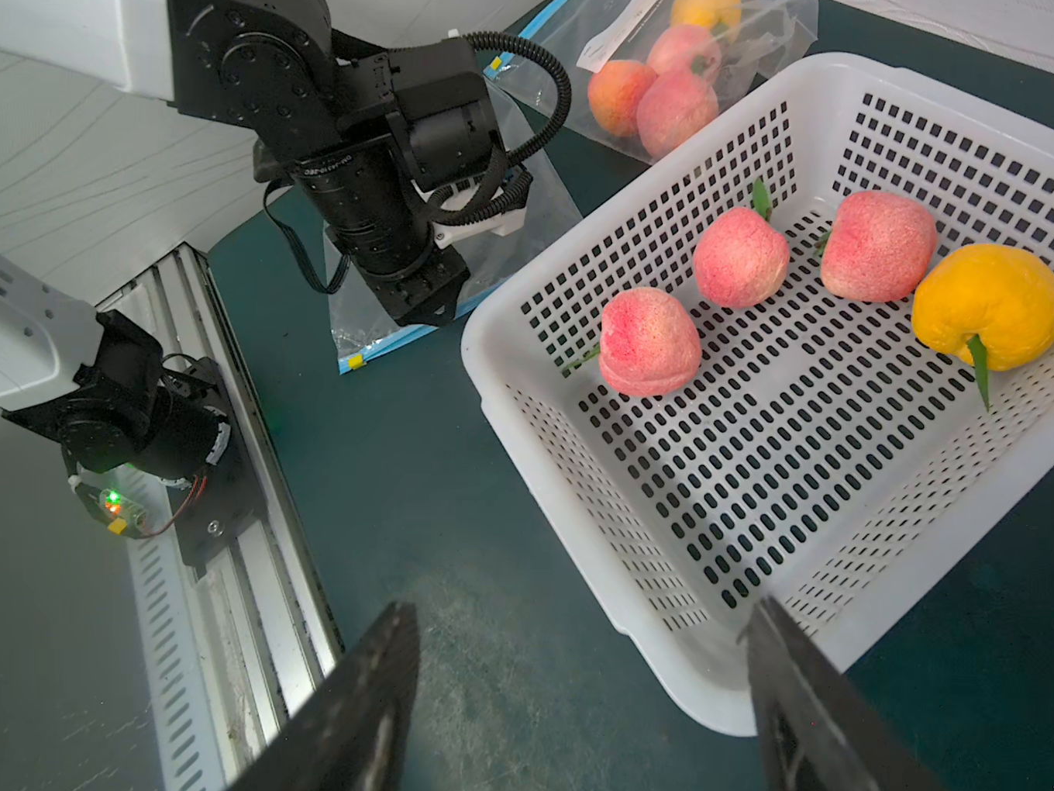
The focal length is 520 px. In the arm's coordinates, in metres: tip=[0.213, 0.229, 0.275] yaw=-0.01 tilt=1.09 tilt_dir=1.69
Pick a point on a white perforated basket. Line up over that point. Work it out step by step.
White perforated basket: at (720, 709)
Spot straight below the gripper: (661, 688)
Offset right in the picture ≈ 0.023 m
Offset up in the picture ≈ -0.007 m
Picture right, in the arm's axes = (cos(yaw), sin(yaw)) = (cos(-0.01), sin(-0.01)) = (1.000, -0.010)
Picture up, in the arm's axes = (-sin(yaw), cos(yaw)) = (0.010, 1.000)
Move = offset right × picture right + offset up × picture up = 0.023 × (1.000, -0.010) + (-0.007) × (0.010, 1.000) = (0.023, -0.007) m
New position = tip + move = (0.213, 0.229) + (0.023, -0.007) = (0.236, 0.222) m
Distance to move = √(0.023² + (-0.007)²) = 0.024 m
Lined up before the move (within 0.02 m)? 0.024 ≥ 0.02, so no
